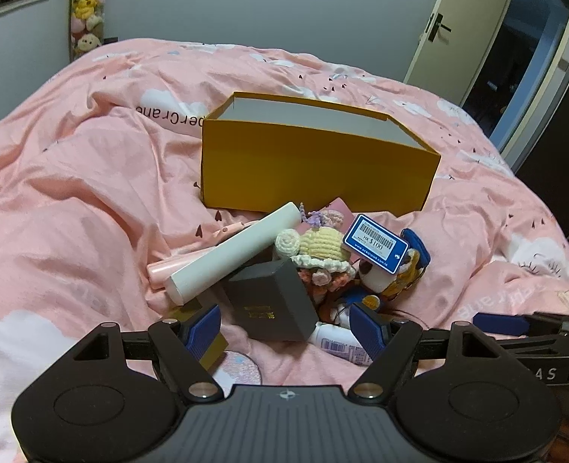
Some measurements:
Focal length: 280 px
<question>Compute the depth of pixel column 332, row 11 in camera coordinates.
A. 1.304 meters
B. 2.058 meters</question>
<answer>A.</answer>
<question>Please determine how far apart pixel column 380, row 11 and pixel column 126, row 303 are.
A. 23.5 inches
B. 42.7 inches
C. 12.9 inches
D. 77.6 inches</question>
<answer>D.</answer>
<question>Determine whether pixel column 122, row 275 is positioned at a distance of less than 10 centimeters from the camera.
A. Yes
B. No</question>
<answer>B.</answer>
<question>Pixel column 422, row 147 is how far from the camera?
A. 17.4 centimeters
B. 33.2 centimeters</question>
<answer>B.</answer>
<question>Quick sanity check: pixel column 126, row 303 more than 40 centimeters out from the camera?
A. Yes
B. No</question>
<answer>B.</answer>
